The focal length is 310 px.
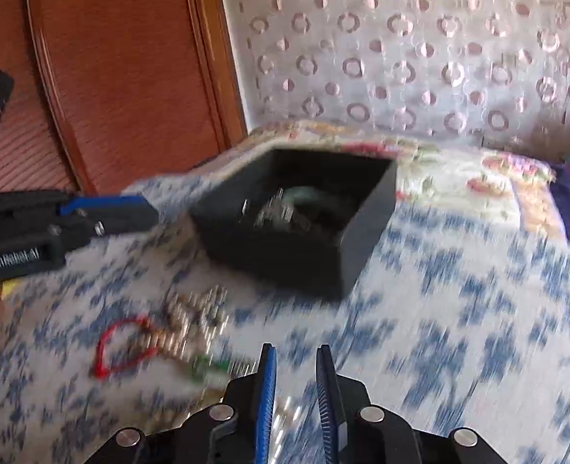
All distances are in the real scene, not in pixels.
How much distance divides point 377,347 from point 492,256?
0.440 feet

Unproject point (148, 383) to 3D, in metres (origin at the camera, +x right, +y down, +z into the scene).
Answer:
(-0.092, 0.096, 0.168)

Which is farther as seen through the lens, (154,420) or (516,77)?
(516,77)

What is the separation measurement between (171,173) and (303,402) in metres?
1.168

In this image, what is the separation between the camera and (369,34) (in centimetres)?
158.7

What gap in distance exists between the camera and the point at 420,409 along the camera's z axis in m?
0.128

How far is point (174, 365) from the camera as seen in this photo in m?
0.178

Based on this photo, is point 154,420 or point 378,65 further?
point 378,65

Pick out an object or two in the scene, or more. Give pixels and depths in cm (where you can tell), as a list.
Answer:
- wooden wardrobe (115, 54): 80.0 cm
- pearl strand (268, 456)
- red cord bracelet (120, 347)

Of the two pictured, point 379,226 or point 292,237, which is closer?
point 292,237

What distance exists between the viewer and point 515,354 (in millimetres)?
137

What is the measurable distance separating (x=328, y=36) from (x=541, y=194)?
5.220 ft

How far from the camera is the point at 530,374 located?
0.404ft

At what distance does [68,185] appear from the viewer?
2.594ft

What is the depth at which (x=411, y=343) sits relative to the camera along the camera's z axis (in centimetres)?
16.3

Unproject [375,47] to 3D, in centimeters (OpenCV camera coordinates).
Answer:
(54.9, -119.2, 162.0)

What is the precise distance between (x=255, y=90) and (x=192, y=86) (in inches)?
44.58

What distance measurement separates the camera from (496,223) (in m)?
0.240
